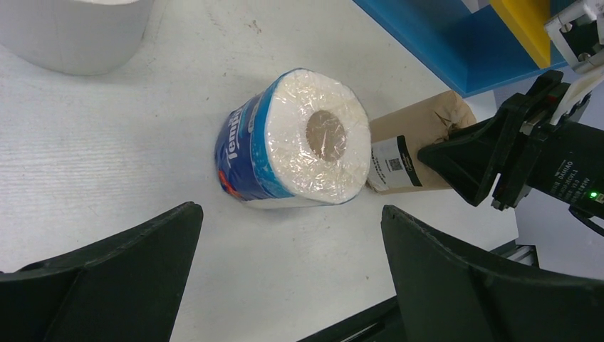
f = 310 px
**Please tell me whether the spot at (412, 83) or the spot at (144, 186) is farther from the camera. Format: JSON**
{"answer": "spot at (412, 83)"}

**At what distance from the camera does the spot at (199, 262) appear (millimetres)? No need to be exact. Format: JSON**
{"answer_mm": 282}

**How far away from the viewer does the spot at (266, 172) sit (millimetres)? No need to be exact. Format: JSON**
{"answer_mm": 220}

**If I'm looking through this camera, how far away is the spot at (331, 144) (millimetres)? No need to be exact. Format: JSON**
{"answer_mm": 240}

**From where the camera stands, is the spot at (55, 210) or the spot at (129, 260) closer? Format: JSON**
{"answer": "spot at (129, 260)"}

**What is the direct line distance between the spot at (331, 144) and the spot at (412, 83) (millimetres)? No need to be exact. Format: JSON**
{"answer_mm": 336}

